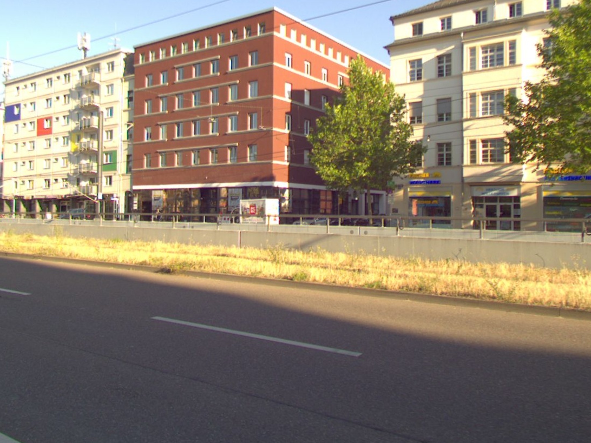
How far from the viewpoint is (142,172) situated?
204 ft

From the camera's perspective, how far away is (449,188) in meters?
42.2

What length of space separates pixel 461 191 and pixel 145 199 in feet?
118

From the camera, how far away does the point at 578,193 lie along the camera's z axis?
37425mm

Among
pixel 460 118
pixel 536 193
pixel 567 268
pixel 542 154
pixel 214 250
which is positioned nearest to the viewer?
pixel 567 268

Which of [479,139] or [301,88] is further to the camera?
[301,88]

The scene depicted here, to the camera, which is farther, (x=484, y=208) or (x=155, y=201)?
(x=155, y=201)

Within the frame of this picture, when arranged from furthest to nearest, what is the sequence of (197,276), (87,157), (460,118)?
(87,157) > (460,118) > (197,276)

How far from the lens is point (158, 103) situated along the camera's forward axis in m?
60.4

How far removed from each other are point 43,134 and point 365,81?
2146 inches

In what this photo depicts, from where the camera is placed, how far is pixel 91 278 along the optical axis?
35.1ft

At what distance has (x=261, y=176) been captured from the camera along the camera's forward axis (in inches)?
2058

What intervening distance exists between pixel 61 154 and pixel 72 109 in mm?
6322

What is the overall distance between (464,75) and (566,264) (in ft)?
106

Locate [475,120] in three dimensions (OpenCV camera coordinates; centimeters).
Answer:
(1319, -721, 4033)

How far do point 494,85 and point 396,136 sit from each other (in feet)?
28.1

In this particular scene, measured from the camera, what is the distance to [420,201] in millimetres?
49840

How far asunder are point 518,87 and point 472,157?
18.9 ft

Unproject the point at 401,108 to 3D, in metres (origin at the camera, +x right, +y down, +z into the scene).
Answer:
(7.64, -8.00, 39.51)

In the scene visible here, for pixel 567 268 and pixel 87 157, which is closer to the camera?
pixel 567 268

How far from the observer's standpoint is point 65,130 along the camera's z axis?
232 feet

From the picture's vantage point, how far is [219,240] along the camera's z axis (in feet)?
54.7

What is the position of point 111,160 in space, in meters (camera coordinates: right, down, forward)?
(-22.76, -7.30, 65.13)
